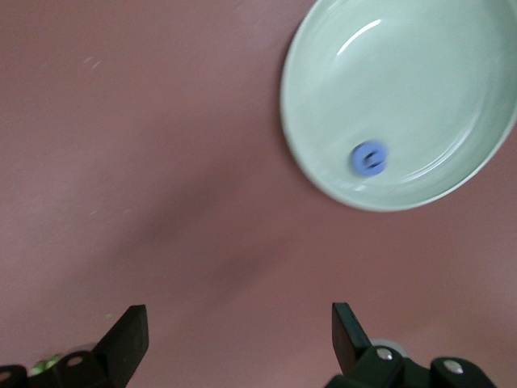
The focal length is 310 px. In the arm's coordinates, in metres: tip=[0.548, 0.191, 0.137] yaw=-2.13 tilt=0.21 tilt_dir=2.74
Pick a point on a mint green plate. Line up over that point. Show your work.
Mint green plate: at (453, 73)
Where the gripper would land: (242, 211)
Offset right in the image ≈ 0.183 m
Offset up in the image ≈ 0.123 m
Image right, in the arm's axes = (cos(yaw), sin(yaw)) = (cos(-2.13), sin(-2.13)) = (-0.531, -0.848)
Image up, in the arm's axes = (-sin(yaw), cos(yaw)) = (0.848, -0.531)
Move = offset right × image right + offset up × image up = 0.183 × (-0.531, -0.848) + 0.123 × (0.848, -0.531) = (0.007, -0.220) m
New position = tip + move = (0.548, 0.191) + (0.007, -0.220) = (0.555, -0.029) m
Distance to move = √(0.007² + (-0.220)²) = 0.220 m
Lined up before moving (within 0.02 m)? 0.220 ≥ 0.02, so no
